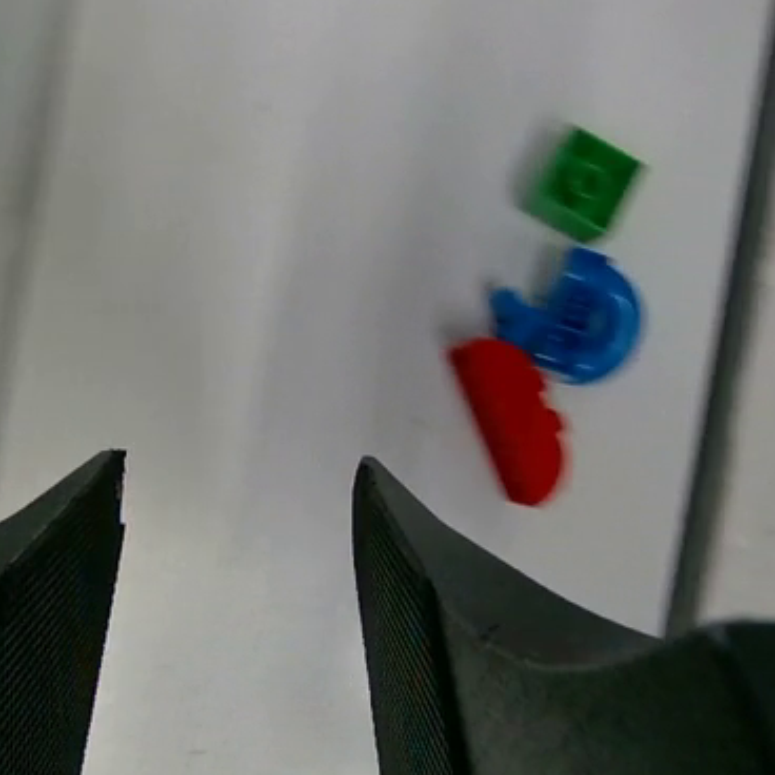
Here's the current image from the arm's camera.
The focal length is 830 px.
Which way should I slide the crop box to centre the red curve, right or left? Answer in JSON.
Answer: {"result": "right"}
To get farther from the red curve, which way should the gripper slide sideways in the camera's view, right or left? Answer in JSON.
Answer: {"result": "left"}
